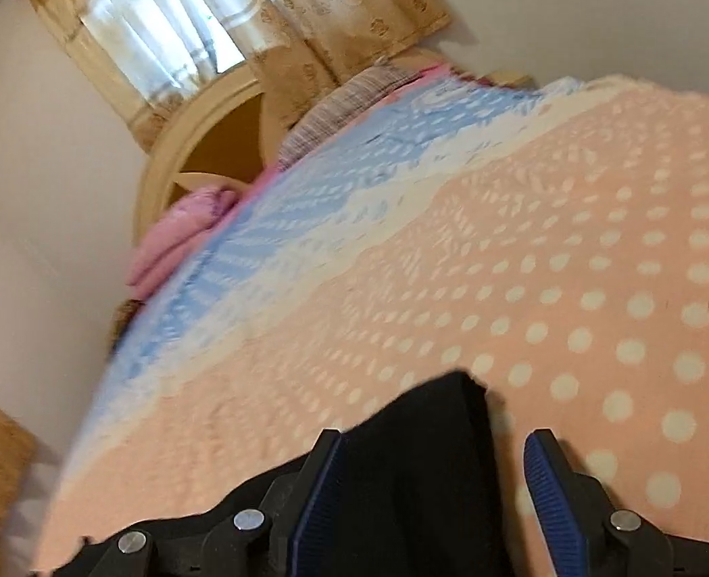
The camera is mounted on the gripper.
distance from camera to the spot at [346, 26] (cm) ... 156
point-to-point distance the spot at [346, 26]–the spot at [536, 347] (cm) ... 184
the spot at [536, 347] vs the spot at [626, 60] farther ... spot at [626, 60]
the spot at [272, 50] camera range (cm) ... 161
